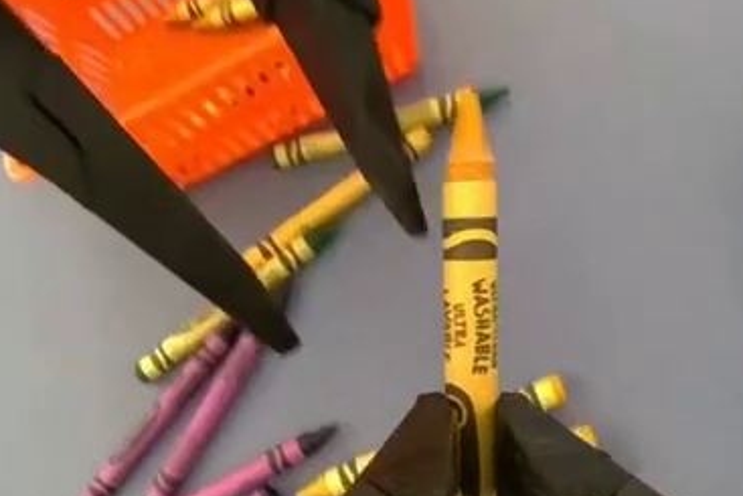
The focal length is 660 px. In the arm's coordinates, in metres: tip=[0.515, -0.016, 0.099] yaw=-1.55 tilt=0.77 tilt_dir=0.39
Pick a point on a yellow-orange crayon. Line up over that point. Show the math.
Yellow-orange crayon: at (466, 260)
Spot straight below the gripper: (556, 484)
Offset right in the image ≈ 0.004 m
Offset up in the image ≈ 0.022 m
Image right, in the arm's axes = (cos(yaw), sin(yaw)) = (cos(-1.55), sin(-1.55)) = (0.021, -1.000)
Image up, in the arm's axes = (-sin(yaw), cos(yaw)) = (1.000, 0.021)
Move = offset right · image right + offset up · image up = 0.004 · (0.021, -1.000) + 0.022 · (1.000, 0.021) = (0.022, -0.004) m
Target = tip + move = (0.515, -0.016) + (0.022, -0.004) = (0.537, -0.020) m
Distance to move = √(0.022² + (-0.004)²) = 0.022 m
Lined up before moving (within 0.02 m)? 0.022 ≥ 0.02, so no
